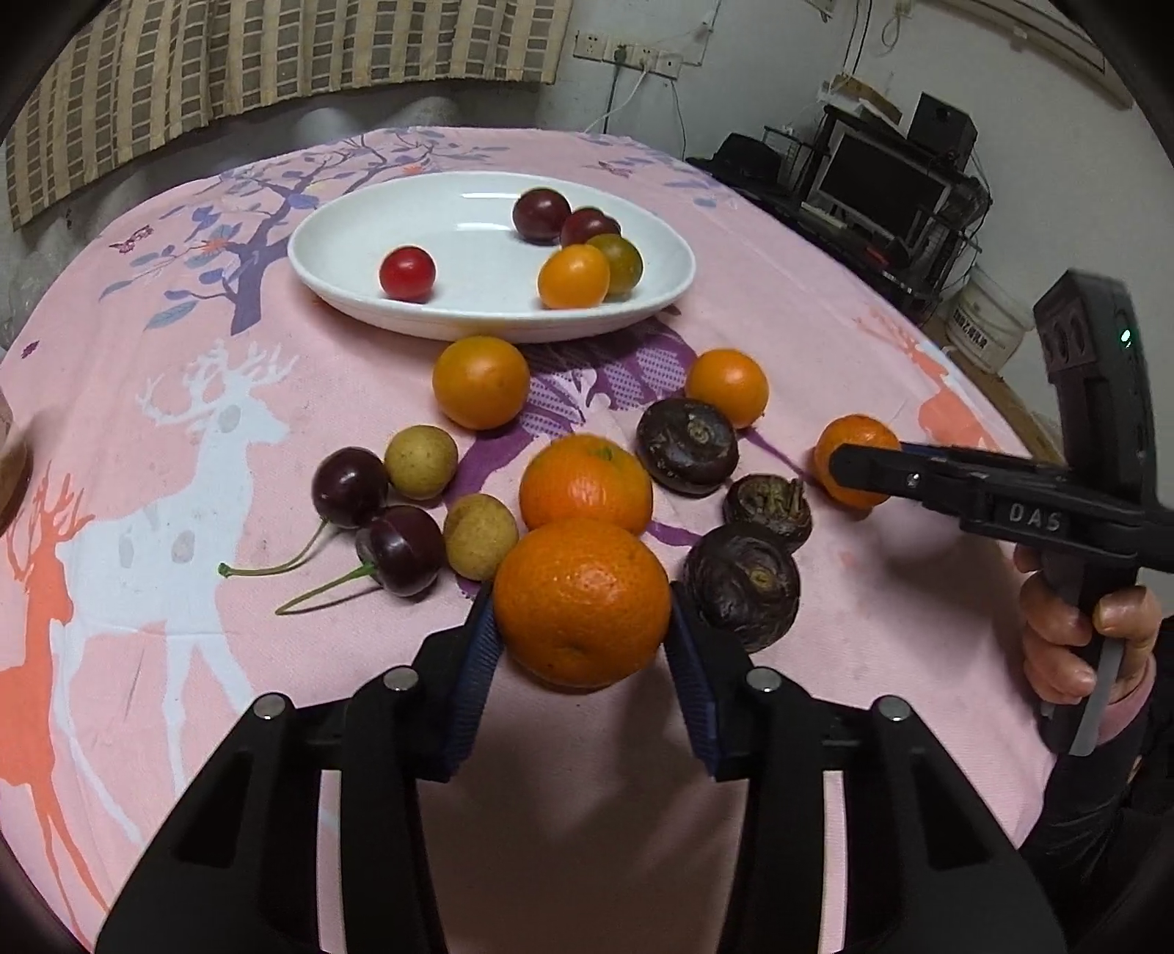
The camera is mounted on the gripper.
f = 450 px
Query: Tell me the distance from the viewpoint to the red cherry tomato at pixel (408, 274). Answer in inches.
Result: It's 7.8 inches away.
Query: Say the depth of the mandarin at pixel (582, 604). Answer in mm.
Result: It's 98 millimeters away.
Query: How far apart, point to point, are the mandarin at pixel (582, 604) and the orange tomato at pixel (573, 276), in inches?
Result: I get 6.6 inches.
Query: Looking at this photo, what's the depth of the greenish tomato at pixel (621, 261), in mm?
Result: It's roughly 228 millimeters from the lens.
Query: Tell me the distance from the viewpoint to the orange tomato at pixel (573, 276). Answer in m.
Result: 0.207 meters or so.
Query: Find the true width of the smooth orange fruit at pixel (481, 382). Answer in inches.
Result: Around 1.5 inches, I'd say.
